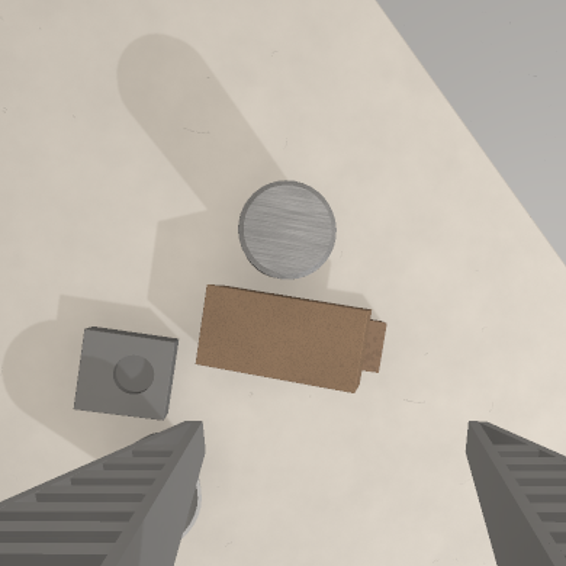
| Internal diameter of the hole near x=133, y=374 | 0.035 meters |
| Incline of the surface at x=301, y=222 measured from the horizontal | 0° |
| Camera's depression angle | 87° |
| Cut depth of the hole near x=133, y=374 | 0.010 meters |
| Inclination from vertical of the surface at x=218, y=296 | 74° |
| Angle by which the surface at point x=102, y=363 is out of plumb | 90° |
